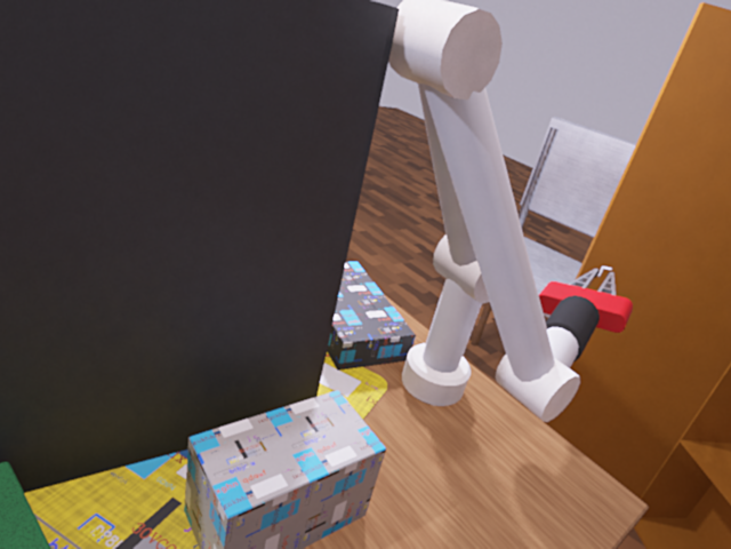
distance from camera to the box seen at 366,325	55 centimetres
distance from camera to the surface at 211,18	26 centimetres
distance from camera to the surface at 359,45	31 centimetres
distance from camera to the surface at 396,428	47 centimetres
distance from camera to the surface at 348,367	53 centimetres
distance from camera to the surface at 55,292	30 centimetres
est. distance the box seen at 366,325 to the surface at 396,428	12 centimetres
farther from lens, the surface at 589,348 or the surface at 348,447	the surface at 589,348
